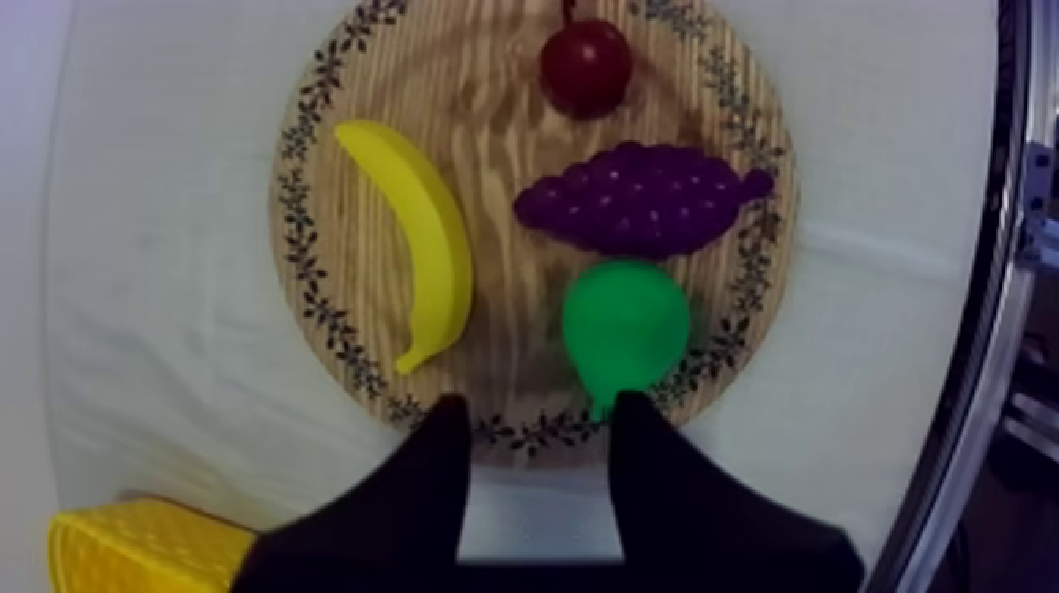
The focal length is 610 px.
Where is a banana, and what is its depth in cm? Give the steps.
Position in the image: (399, 167)
Edges: (385, 126), (444, 349)
Apparent size = sqrt((444 - 385)**2 + (349 - 126)**2) = 231 px
Actual size ~ 13.9 cm
Distance = focal length * actual size / apparent size = 610 * 13.9 / 231 = 36.7 cm
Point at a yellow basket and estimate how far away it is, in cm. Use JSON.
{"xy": [141, 546], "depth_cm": 34.0}
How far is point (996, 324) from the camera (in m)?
0.33
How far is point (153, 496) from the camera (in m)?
0.46
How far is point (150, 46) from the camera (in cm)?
39.2
